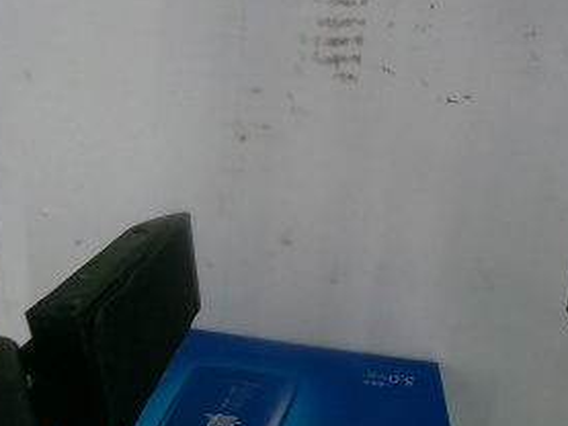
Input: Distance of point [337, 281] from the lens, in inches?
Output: It's 12.2 in away.
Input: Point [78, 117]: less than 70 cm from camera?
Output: Yes
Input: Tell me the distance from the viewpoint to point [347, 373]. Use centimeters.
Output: Estimated at 29.3 cm.
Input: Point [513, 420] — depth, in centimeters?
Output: Depth: 30.6 cm.
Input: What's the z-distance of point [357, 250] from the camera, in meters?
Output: Approximately 0.302 m.
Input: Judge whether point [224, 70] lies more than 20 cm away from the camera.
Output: Yes
